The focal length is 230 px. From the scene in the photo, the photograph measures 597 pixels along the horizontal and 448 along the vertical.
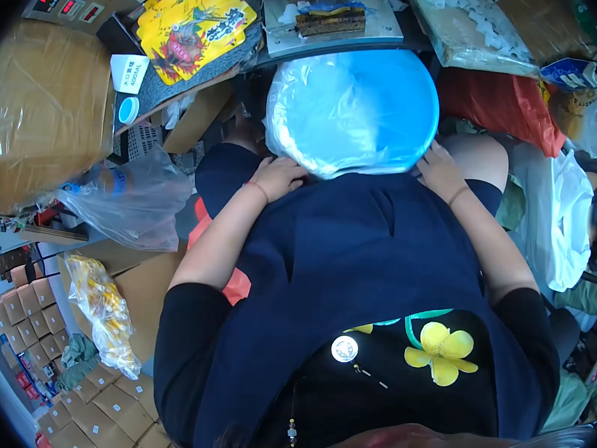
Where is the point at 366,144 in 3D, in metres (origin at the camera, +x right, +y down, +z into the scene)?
(0.223, -0.262, 0.709)

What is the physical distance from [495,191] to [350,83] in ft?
1.697

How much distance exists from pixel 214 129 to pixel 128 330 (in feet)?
3.154

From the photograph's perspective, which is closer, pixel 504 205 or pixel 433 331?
pixel 433 331

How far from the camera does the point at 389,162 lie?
0.451 meters

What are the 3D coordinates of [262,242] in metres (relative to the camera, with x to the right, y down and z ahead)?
(-0.063, 0.032, 0.396)

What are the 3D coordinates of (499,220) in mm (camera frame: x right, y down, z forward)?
(797, -13, 660)

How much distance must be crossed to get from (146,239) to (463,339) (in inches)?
33.51

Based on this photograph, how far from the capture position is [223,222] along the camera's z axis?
394 mm

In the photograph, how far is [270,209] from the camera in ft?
1.467

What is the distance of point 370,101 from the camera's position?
0.590 m

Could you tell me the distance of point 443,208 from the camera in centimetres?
36.3

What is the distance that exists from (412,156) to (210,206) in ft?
1.543

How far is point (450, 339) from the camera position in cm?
17.0

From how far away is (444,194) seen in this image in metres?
0.368

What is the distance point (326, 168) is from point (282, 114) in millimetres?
152

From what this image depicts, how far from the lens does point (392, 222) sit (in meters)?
0.298

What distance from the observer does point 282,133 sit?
1.559 feet

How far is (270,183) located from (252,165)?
0.322 feet
